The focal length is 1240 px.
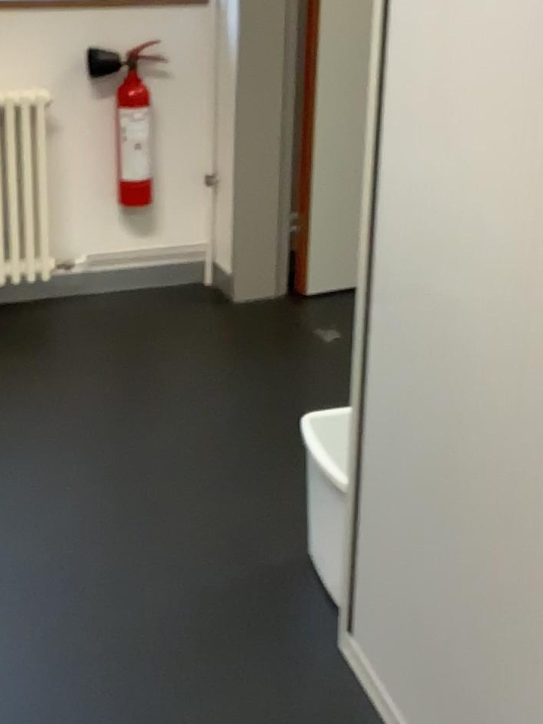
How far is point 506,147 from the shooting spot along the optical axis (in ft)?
5.15

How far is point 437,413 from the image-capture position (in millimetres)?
1852

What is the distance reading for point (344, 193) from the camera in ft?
13.5

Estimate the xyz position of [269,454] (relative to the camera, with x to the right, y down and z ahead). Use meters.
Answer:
(-0.01, 0.23, 3.10)

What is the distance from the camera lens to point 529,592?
1.64 m

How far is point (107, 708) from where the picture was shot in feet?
7.30

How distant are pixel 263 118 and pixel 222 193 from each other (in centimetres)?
32

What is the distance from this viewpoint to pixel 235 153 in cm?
395

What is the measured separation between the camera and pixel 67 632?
2.42 m

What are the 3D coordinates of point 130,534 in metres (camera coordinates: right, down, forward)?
(-0.31, 0.37, 2.74)

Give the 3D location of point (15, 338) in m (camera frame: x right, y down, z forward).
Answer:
(-0.76, -0.07, 3.68)

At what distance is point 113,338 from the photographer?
3.72 m

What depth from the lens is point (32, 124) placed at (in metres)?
3.64
